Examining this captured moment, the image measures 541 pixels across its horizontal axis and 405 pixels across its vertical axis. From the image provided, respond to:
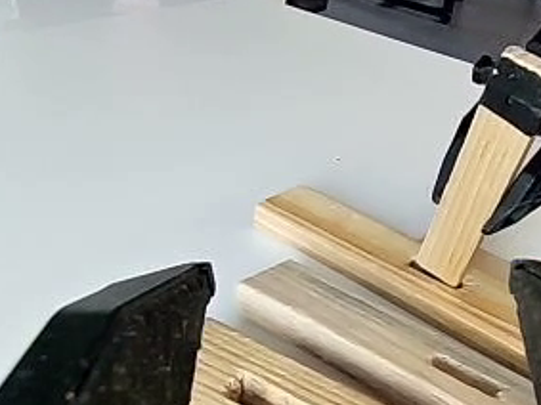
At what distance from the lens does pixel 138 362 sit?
73 millimetres

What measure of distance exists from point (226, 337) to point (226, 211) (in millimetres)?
129

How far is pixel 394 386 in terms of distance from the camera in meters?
0.219

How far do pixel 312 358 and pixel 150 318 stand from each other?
0.579 feet

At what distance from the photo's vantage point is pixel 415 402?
0.704 ft

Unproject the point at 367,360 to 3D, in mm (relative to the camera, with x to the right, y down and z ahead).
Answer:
(39, 63, 226)

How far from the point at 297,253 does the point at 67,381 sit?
254 mm

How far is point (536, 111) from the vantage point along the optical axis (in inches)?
8.89

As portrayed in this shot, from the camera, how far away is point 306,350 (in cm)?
24.4

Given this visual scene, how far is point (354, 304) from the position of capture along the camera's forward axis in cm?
25.2

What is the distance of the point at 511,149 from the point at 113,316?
0.674 ft

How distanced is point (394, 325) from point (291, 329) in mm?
45

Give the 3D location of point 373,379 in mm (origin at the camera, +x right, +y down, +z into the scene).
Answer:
(41, 71, 224)

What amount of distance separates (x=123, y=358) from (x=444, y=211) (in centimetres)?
21.6

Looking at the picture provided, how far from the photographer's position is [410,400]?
216mm

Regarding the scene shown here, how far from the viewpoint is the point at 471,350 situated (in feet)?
0.774

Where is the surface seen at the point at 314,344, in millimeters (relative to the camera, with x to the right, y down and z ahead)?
(19, 60, 238)

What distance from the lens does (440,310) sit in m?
0.259
